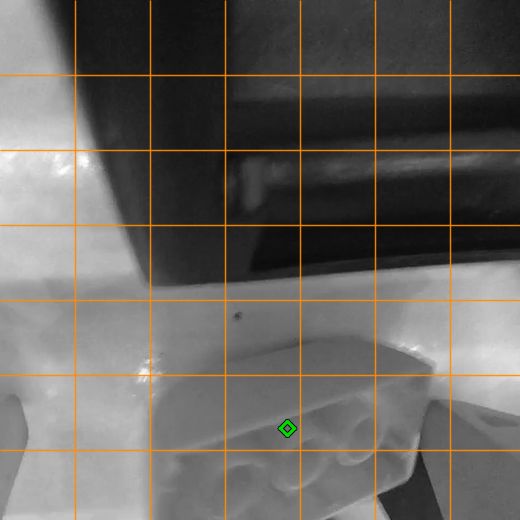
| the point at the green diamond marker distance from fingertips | 0.7 in |
